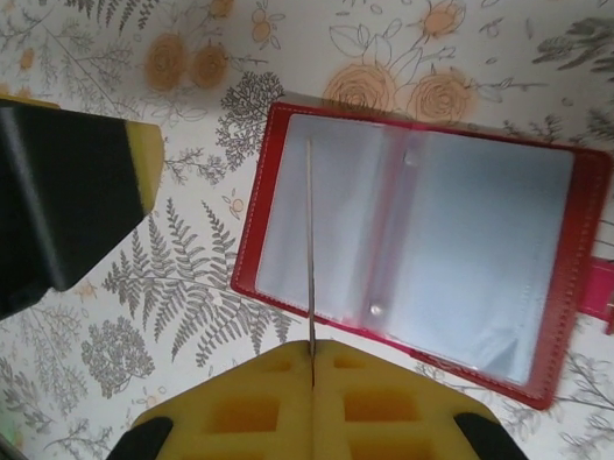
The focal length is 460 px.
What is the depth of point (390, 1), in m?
0.23
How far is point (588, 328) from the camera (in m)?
0.17
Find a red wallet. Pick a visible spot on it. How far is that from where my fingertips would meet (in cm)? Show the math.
Where the fingertips would meet: at (312, 362), depth ≈ 9.3 cm
Red wallet: at (454, 235), depth ≈ 20.2 cm
Forward = object depth - fingertip depth = 20.2 - 9.3 = 10.9 cm
Right of the fingertips ≈ 6.5 cm
Down from the fingertips ≈ -1.5 cm
Total distance = √(forward² + right² + down²) = √(10.9² + 6.5² + (-1.5)²) = 12.8 cm
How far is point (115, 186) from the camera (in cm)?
14.8
